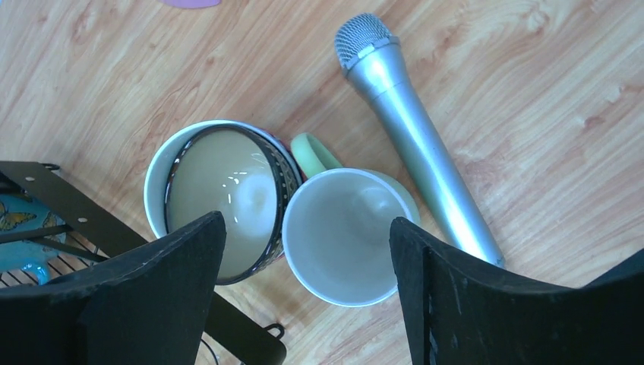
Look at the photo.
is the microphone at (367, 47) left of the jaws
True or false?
False.

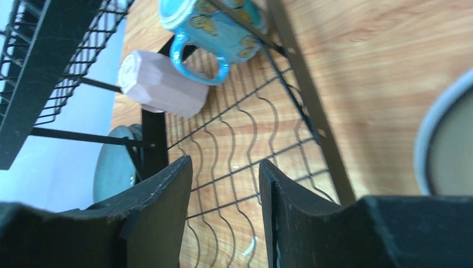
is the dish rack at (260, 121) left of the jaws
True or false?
False.

